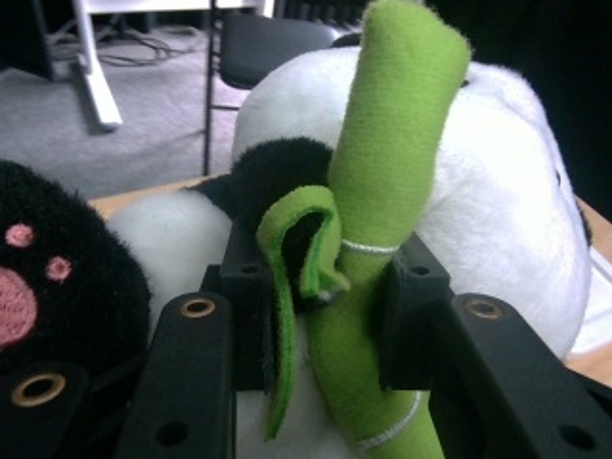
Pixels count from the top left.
Question: camera to the spot at (496, 314) distance pls
Use centimetres.
Answer: 7.4 cm

Question: How far does the spot at (236, 52) lie from the point of view of this shot? Use centimetres.
Answer: 110.1 cm

Question: For this image, is the spot at (213, 23) less than 60 cm away from the camera? (yes/no)
Answer: no

Question: Compute the norm of the vector from the spot at (50, 67) to the spot at (213, 23). Use centimetres.
Answer: 69.2 cm

Question: What's the camera depth reading for the spot at (318, 379)? Use centimetres.
Answer: 8.8 cm

Question: Which is further off, the spot at (50, 67) or the spot at (301, 119)?
Answer: the spot at (50, 67)

Question: I'm checking: the spot at (186, 165) further than 200 cm from the camera? (yes/no)
Answer: no

Question: How far are the spot at (318, 379) and the spot at (236, 52) from each other? Use centimetres.
Answer: 114.8 cm

